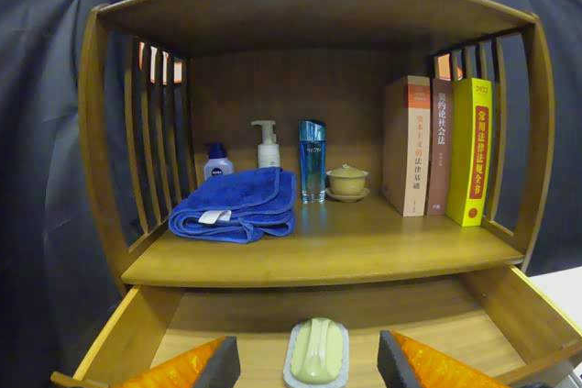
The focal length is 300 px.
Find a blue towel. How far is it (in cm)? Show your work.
Position in the image: (255, 194)
Edges: (168, 219), (295, 198)
Apparent size = √((295 − 168)² + (219 − 198)²) = 129 px
True size ≈ 20.0 cm
Distance from the camera = focal length × true size / apparent size = 300 × 20.0 / 129 = 46.5 cm
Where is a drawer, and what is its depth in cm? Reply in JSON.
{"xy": [478, 313], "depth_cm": 41.2}
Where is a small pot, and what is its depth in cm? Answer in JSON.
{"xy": [348, 177], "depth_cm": 57.4}
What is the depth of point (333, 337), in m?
0.35
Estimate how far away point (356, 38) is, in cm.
47.1
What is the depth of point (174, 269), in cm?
34.9
